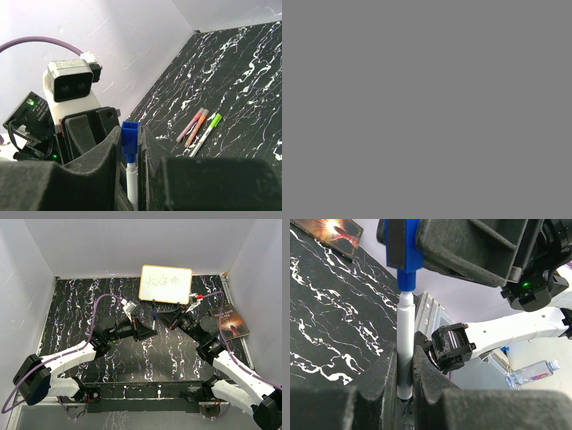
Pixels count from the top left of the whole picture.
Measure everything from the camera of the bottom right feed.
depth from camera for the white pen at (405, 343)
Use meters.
0.116
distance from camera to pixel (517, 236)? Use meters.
0.136
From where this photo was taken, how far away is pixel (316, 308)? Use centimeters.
39.7
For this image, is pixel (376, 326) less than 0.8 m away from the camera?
Yes
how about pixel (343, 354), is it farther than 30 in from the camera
No
